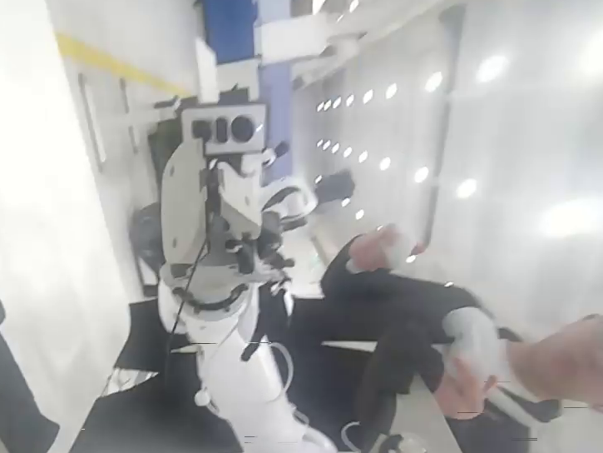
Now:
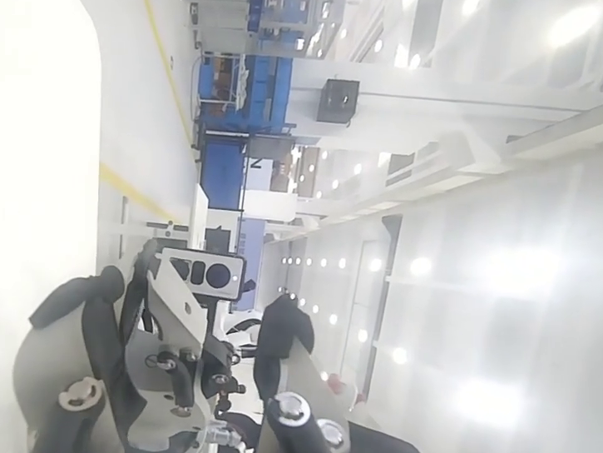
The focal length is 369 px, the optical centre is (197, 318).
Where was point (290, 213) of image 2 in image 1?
[320, 42]
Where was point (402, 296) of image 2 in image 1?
[468, 115]
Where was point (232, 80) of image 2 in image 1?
out of view
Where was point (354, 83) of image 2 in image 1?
out of view
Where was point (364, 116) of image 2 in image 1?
out of view
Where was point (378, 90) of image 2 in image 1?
out of view
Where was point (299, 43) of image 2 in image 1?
out of view
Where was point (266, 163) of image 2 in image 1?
out of view
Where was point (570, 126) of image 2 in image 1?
out of view
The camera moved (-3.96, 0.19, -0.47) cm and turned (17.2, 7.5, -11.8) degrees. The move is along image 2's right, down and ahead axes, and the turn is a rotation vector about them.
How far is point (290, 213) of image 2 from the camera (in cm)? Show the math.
In image 1: (320, 42)
Lens distortion: small
With the camera's turn undone = (320, 42) rotated by (-17.2, -7.5, 11.8) degrees = (289, 212)
Disparity in x = 289 − 290 = -1 px, too small to triangulate
Depth ≈ 601.4 cm
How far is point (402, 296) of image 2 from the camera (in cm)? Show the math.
In image 1: (468, 115)
Lens distortion: small
With the camera's turn undone = (468, 115) rotated by (-17.2, -7.5, 11.8) degrees = (400, 295)
Disparity in x = 400 − 402 = -2 px, too small to triangulate
Depth ≈ 633.9 cm
